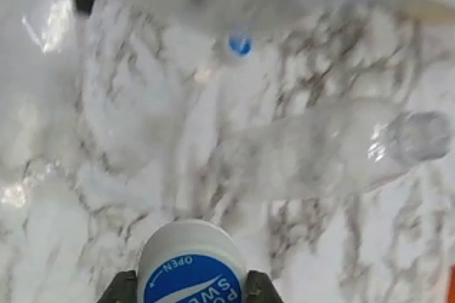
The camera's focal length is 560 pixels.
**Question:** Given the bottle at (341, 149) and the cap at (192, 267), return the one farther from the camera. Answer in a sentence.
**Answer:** Of the bottle at (341, 149) and the cap at (192, 267), the one with the larger depth is the bottle.

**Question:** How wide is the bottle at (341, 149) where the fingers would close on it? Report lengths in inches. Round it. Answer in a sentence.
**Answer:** From the image, the width of the bottle at (341, 149) is estimated at 2 inches.

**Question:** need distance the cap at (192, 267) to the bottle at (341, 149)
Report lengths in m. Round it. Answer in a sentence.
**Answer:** The Euclidean distance from the cap at (192, 267) to the bottle at (341, 149) measures 0.24 meters.

